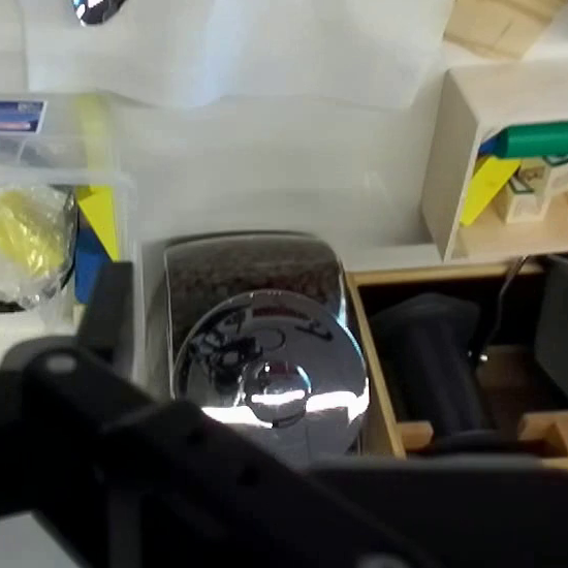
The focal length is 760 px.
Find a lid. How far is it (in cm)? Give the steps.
Pixel: (272, 366)
Endpoints: (198, 322), (362, 416)
Span in the image = √((362 − 198)² + (416 − 322)²) = 189 px
Actual span ≈ 12.2 cm
Depth = focal length × actual span ÷ span in the image = 760 × 12.2 ÷ 189 = 49.1 cm
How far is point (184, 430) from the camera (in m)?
0.092
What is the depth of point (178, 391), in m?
0.495
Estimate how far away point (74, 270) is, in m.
0.596
